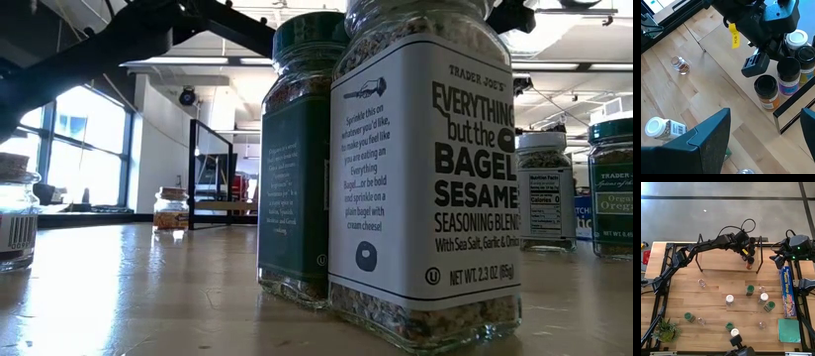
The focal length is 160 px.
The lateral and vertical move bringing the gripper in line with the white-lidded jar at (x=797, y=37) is 85 mm to the right and 39 mm up.
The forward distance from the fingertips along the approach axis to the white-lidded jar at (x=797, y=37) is 250 mm.
